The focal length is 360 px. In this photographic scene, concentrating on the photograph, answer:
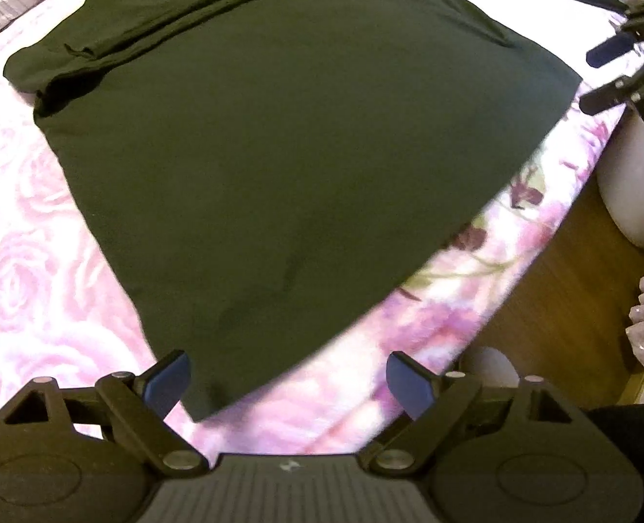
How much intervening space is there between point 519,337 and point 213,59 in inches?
36.46

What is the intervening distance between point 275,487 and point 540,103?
38.1 cm

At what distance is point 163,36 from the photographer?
0.954 feet

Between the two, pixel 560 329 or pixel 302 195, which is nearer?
pixel 302 195

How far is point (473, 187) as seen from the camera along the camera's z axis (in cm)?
25.0

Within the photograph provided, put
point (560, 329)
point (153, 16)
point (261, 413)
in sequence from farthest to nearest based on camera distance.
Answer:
point (560, 329)
point (153, 16)
point (261, 413)

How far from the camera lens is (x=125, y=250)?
8.60 inches

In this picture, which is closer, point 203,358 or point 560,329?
point 203,358

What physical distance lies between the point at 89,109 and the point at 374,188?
259mm

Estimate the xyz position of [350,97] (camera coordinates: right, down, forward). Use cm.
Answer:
(2.5, -13.1, 26.8)

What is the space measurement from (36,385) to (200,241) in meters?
0.157

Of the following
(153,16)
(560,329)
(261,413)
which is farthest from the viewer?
(560,329)

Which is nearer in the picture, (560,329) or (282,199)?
(282,199)

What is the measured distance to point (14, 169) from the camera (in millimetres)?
247

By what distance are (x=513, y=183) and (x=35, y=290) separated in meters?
0.383

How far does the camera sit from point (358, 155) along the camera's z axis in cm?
25.0

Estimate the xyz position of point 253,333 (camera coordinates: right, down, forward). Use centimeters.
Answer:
(-4.0, 4.3, 20.8)

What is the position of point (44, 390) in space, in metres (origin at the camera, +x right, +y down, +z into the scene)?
(-0.074, 0.035, 0.072)

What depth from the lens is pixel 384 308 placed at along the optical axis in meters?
0.227

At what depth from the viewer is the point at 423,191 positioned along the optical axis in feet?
0.801

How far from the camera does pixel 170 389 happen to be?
107 millimetres

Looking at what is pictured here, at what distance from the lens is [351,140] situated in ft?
0.833

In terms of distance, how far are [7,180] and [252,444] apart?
12.80 inches
